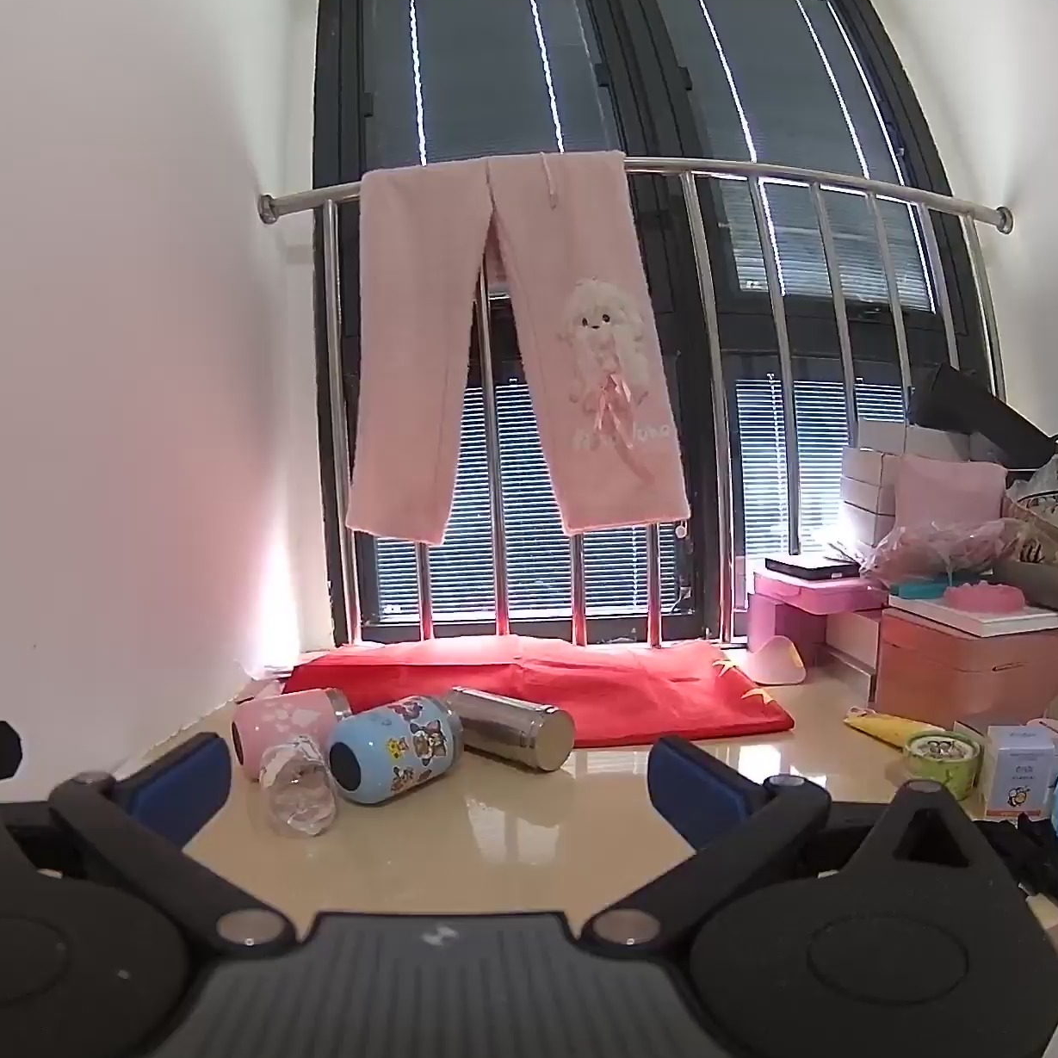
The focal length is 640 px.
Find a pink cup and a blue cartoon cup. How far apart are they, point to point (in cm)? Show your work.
Pink cup: at (265, 721), depth ≈ 60.6 cm
Blue cartoon cup: at (380, 753), depth ≈ 53.8 cm
Offset in the image plane ≈ 12.1 cm
Depth offset = 60.6 - 53.8 = 6.8 cm
Total distance = √(offset in the image plane² + depth offset²) = √(12.1² + 6.8²) = 13.9 cm
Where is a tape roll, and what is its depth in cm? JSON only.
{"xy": [944, 757], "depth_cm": 41.6}
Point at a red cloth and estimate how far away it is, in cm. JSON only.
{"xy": [623, 695], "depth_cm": 78.6}
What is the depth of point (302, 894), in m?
0.415
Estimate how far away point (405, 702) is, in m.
0.597
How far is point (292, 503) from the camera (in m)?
1.195
